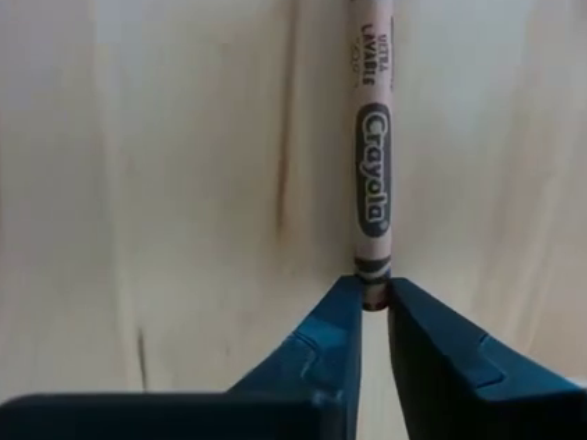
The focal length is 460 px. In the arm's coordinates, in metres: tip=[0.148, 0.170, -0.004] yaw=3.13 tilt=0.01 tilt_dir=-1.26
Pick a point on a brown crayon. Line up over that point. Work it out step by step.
Brown crayon: pixel (367, 123)
Going straight down, the gripper lands at: (385, 291)
Offset right in the picture ≈ -0.005 m
Offset up in the picture ≈ 0.043 m
Picture right, in the arm's axes = (cos(yaw), sin(yaw)) = (cos(3.13), sin(3.13)) = (-1.000, 0.012)
Picture up, in the arm's axes = (-sin(yaw), cos(yaw)) = (-0.012, -1.000)
Move = offset right × picture right + offset up × picture up = -0.005 × (-1.000, 0.012) + 0.043 × (-0.012, -1.000) = (0.004, -0.043) m
Target = tip + move = (0.148, 0.170) + (0.004, -0.043) = (0.152, 0.127) m
Length of the move = √(0.004² + (-0.043)²) = 0.043 m
Already lined up (within 0.02 m)? 0.043 ≥ 0.02, so no
